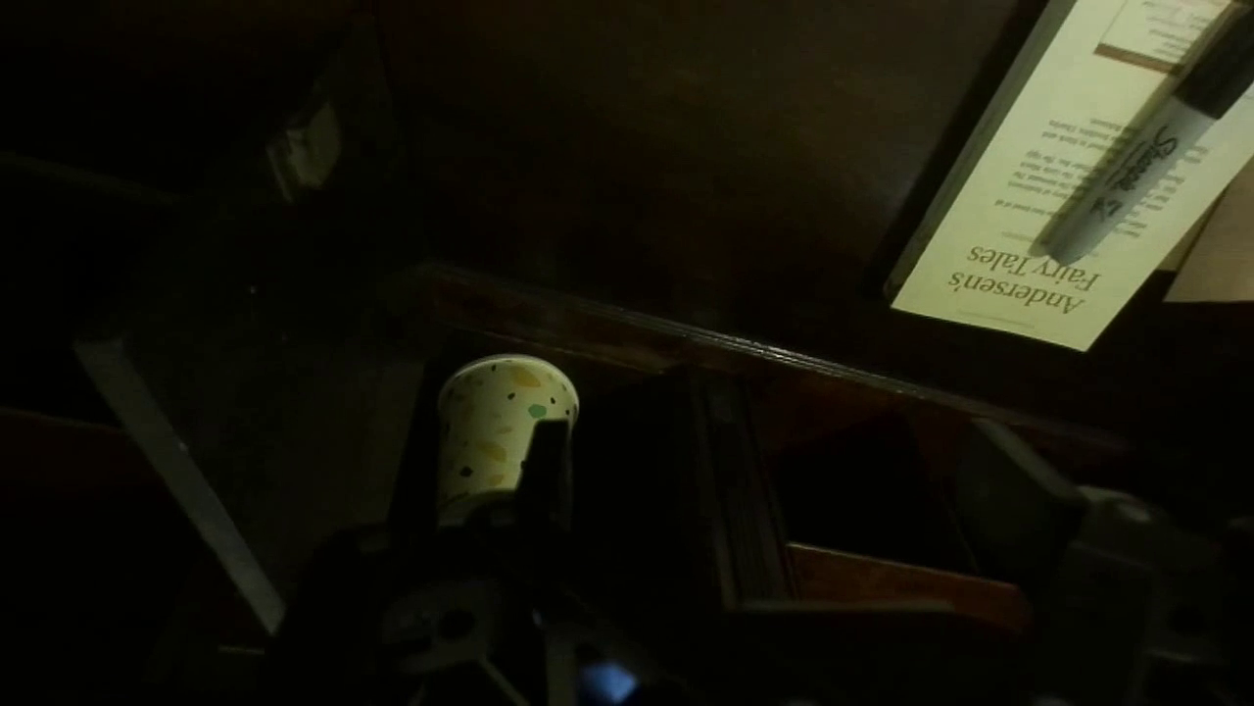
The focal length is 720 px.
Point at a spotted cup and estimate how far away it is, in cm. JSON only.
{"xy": [502, 421], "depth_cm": 39.2}
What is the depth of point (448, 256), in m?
0.39
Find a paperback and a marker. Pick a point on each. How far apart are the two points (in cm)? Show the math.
Paperback: pixel (1039, 166), depth ≈ 34.7 cm
Marker: pixel (1127, 173), depth ≈ 33.9 cm
Gap in the image plane ≈ 3.7 cm
Depth gap = 34.7 - 33.9 = 0.8 cm
Straight-line distance = √(gap in the image plane² + depth gap²) = √(3.7² + 0.8²) = 3.8 cm
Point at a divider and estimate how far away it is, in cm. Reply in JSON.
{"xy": [740, 491], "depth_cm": 37.2}
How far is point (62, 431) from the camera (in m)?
0.27
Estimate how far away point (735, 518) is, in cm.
35.8
